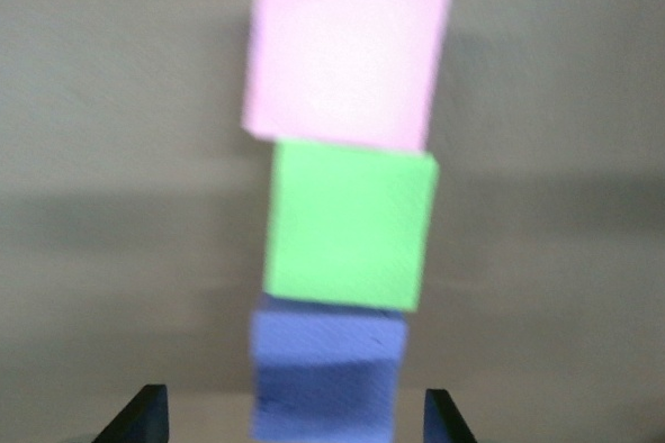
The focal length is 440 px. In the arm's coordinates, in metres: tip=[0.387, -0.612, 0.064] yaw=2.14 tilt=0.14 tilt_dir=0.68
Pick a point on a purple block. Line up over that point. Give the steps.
Purple block: pixel (326, 381)
Where the gripper would land: (297, 405)
Error right in the image ~ 0.011 m
Error up in the image ~ 0.010 m
Image right, in the arm's axes = (cos(yaw), sin(yaw)) = (cos(2.14), sin(2.14)) = (-0.539, 0.842)
Image up, in the arm's axes = (-sin(yaw), cos(yaw)) = (-0.842, -0.539)
Move = error right * image right + error up * image up = 0.011 * (-0.539, 0.842) + 0.010 * (-0.842, -0.539) = (-0.014, 0.004) m
Target = tip + move = (0.387, -0.612) + (-0.014, 0.004) = (0.373, -0.608) m
Distance to move = sqrt((-0.014)**2 + 0.004**2) = 0.015 m
Lined up to begin with (within 0.02 m)? 0.015 < 0.02, so yes
